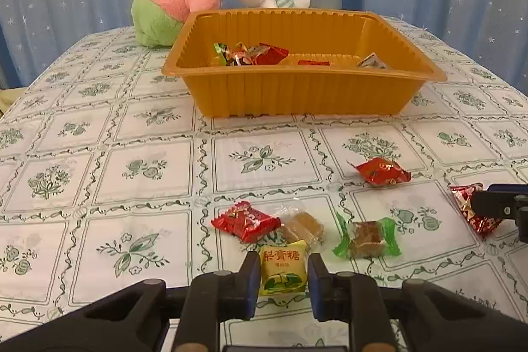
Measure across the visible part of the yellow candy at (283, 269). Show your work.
Real span ≈ 2.2 cm
Opposite edges: (283, 246), (285, 293)
Apparent span = √((285 - 283)² + (293 - 246)²) = 47 px
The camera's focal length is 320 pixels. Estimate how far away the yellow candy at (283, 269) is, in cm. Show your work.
Distance = focal length × real span / apparent span = 320 × 2.2 / 47 = 15.0 cm
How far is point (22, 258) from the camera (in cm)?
17.1
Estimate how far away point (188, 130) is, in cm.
29.3
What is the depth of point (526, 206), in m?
0.151
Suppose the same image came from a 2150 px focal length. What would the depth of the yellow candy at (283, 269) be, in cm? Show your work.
Distance = focal length × real span / apparent span = 2150 × 2.2 / 47 = 100.6 cm
